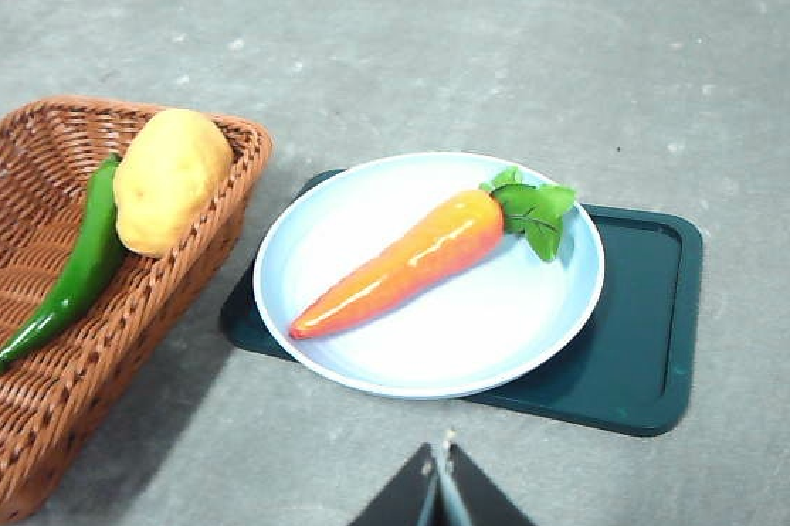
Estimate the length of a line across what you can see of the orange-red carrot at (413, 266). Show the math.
True size ≈ 12.6 cm
Edge pixels: (322, 335), (499, 202)
Size in the image = √((499 - 322)² + (335 - 202)²) = 221 px
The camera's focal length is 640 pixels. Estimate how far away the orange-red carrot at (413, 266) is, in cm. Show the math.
Distance = focal length × true size / size in the image = 640 × 12.6 / 221 = 36.5 cm
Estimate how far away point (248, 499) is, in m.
0.31
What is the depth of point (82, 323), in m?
0.37
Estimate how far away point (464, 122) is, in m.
0.50
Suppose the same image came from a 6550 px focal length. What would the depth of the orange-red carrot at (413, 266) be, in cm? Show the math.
Distance = focal length × true size / size in the image = 6550 × 12.6 / 221 = 373.4 cm
